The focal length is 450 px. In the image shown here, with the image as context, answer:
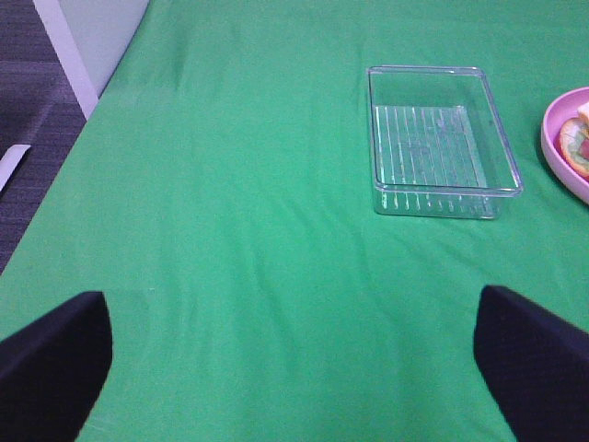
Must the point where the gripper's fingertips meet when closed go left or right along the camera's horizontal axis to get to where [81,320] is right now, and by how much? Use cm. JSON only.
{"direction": "left", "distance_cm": 4.8}

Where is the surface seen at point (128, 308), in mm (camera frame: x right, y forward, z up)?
(-140, 390, -92)

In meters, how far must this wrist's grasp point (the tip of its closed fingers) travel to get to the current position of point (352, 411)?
0.25

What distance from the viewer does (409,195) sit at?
44.3 cm

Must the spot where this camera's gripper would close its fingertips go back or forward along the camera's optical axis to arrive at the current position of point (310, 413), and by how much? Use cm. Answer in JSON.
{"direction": "forward", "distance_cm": 21.5}

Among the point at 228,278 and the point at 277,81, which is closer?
the point at 228,278

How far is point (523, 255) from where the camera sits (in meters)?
0.42

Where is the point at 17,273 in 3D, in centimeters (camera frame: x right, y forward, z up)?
(-24.8, 41.2, -6.5)

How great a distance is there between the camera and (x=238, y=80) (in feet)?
1.97

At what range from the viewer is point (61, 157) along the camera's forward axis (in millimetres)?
1567

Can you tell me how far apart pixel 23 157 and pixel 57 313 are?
5.597ft

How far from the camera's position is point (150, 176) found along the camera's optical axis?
48.9 cm

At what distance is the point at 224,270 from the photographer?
41.4 cm

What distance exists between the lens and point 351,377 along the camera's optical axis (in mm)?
353

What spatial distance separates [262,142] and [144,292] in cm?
21.5

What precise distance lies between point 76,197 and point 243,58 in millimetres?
296

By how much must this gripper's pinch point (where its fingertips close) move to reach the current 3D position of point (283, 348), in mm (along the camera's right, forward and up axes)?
(-7, 247, -87)

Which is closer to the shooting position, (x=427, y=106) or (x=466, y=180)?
(x=466, y=180)

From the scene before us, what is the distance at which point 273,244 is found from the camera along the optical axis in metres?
0.43

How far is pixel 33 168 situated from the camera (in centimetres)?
153.2

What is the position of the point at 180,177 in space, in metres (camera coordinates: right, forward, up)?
(-0.120, 0.488, 0.025)

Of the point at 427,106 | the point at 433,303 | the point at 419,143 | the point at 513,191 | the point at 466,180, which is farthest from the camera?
the point at 427,106

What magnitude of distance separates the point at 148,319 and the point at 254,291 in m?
0.09

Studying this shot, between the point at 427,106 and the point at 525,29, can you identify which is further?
the point at 525,29

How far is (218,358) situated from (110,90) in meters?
0.39

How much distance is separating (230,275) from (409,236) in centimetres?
17.4

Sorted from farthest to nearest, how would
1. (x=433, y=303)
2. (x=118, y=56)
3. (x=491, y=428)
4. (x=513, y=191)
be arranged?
(x=118, y=56) → (x=513, y=191) → (x=433, y=303) → (x=491, y=428)
